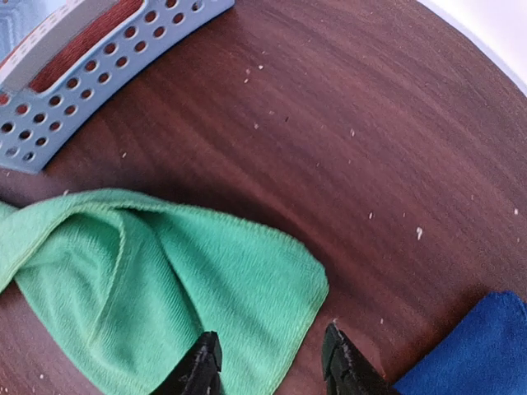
Please give the horizontal and the vertical move that line up the jaws with the green cloth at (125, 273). 7.4 cm left / 0.1 cm up
Does aligning the hand with the blue towel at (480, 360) involve moving right? (Y/N) Y
how far ahead of the gripper tips is the green cloth along its axis about 3.6 cm
The blue towel is how far from the camera? about 10.1 cm
